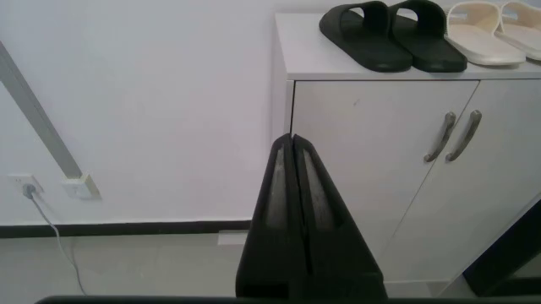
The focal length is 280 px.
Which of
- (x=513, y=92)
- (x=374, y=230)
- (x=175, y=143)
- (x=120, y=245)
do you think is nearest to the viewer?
(x=513, y=92)

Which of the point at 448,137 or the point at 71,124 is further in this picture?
the point at 71,124

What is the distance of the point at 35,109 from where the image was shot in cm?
60.7

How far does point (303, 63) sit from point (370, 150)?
0.546 feet

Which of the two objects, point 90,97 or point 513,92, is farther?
point 90,97

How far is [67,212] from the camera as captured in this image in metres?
0.856

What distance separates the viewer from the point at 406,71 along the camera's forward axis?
13.00 inches

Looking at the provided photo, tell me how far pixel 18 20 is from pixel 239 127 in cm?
46.2

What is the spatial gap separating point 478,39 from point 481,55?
0.194 feet

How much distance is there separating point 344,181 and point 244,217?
21.39 inches

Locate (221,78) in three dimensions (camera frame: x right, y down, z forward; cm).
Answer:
(-10.2, -16.6, 59.7)

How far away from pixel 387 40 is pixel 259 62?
0.909 ft

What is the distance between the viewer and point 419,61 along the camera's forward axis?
0.328m

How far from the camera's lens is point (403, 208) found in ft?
1.667

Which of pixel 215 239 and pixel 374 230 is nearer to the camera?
pixel 374 230

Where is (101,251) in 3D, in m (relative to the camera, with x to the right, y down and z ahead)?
(-0.551, 0.319, 0.897)

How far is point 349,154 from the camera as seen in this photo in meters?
0.405

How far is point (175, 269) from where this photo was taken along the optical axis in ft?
2.854

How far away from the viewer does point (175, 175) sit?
778 millimetres

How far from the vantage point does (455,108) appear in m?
0.366

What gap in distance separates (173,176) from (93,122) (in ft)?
0.784

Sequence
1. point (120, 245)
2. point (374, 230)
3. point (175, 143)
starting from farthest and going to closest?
point (120, 245), point (175, 143), point (374, 230)

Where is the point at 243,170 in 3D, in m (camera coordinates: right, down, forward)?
(-0.072, 0.044, 0.775)
